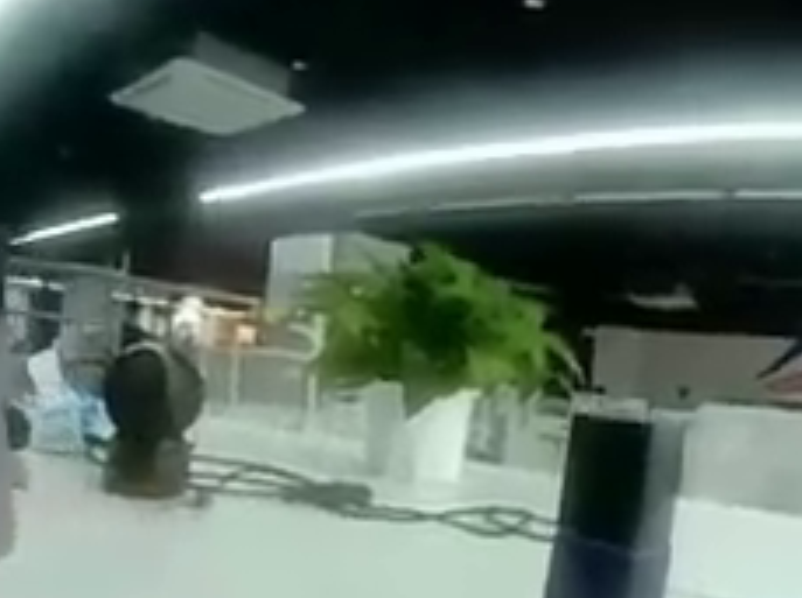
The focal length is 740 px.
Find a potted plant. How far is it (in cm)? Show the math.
Pixel: (422, 330)
Edge pixels: (369, 388), (531, 298)
Apparent span = √((531 - 369)² + (388 - 298)²) = 185 px
Real span ≈ 24.9 cm
Distance = focal length × real span / apparent span = 740 × 24.9 / 185 = 99.6 cm
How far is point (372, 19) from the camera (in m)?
3.285
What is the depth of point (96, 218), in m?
5.144
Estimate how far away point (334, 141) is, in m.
4.728
